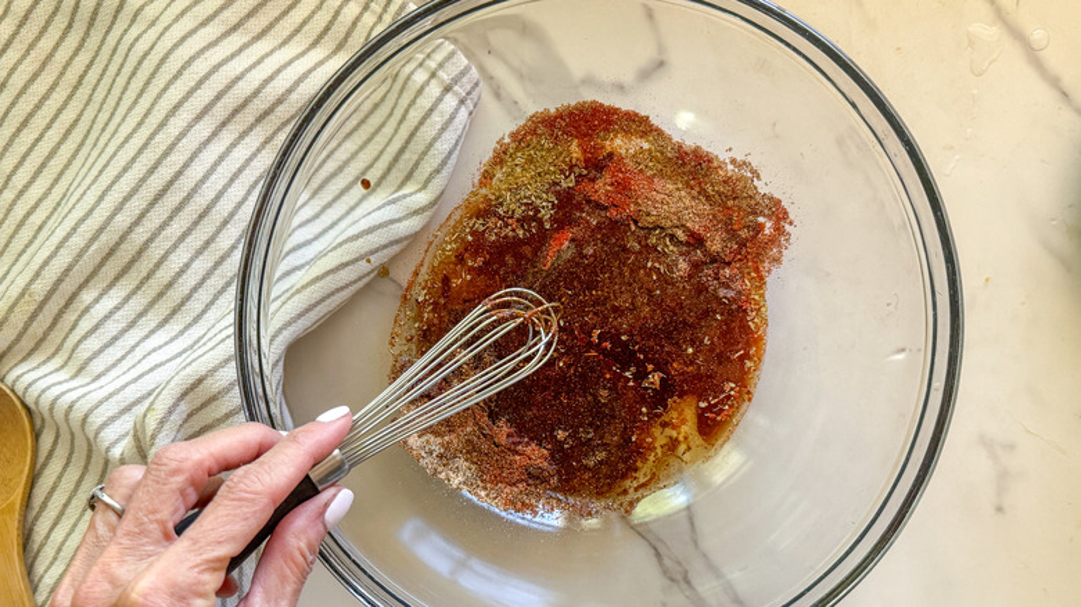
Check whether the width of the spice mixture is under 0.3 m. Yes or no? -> Yes.
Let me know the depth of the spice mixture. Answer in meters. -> Roughly 0.360 m.
